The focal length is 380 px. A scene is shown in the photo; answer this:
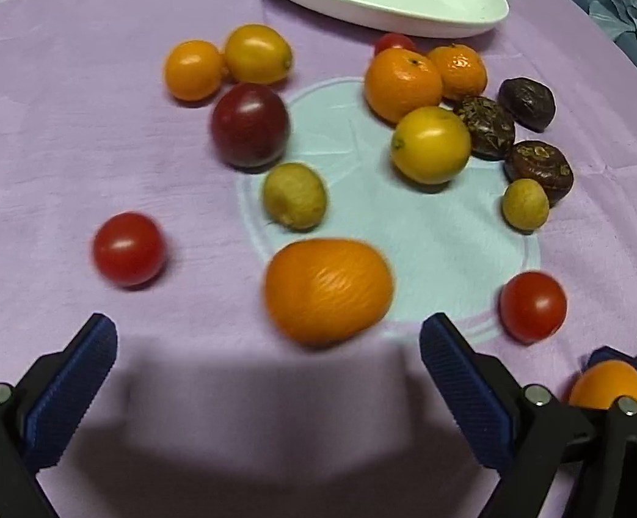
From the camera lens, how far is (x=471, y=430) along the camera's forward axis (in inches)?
3.22

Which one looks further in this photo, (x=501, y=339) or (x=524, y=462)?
(x=501, y=339)

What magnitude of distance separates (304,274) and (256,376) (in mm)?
46

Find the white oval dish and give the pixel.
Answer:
(451, 17)

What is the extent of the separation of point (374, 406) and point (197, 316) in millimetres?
74

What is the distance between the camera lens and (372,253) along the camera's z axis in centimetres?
12.1

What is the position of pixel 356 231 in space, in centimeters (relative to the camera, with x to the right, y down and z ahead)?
(1.7, -1.2, 16.4)

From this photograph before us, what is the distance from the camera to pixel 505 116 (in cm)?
19.2

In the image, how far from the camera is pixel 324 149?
0.185 metres

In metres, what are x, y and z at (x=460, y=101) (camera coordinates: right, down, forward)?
(0.088, -0.091, 0.201)

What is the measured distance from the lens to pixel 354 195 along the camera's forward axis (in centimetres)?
17.3

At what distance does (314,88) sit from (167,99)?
0.285 ft

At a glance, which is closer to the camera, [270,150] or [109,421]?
[109,421]

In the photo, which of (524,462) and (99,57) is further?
(99,57)

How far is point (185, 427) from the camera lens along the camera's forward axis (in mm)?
117

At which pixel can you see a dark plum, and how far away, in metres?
[250,125], 0.151 metres

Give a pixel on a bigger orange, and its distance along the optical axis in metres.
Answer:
(328, 292), 0.112 metres

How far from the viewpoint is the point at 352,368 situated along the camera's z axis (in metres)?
0.136

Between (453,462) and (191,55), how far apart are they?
0.225 m

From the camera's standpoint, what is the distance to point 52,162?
0.157 meters
